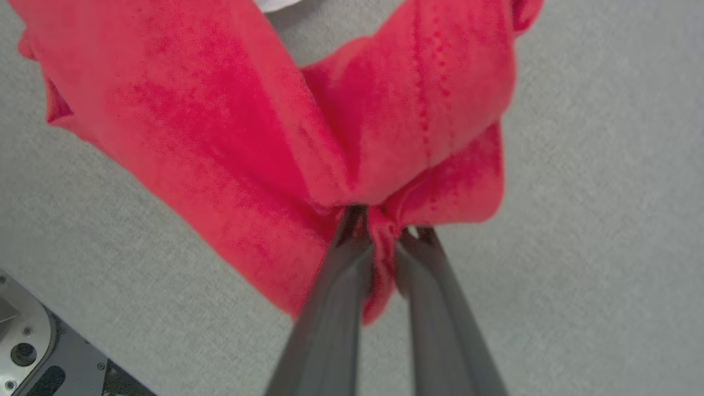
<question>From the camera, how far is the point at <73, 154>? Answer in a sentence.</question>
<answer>That's 21.0 cm.</answer>
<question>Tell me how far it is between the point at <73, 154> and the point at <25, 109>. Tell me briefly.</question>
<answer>Roughly 3.9 cm in a straight line.</answer>
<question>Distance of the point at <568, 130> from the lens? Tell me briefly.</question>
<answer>21.5 cm, roughly.</answer>
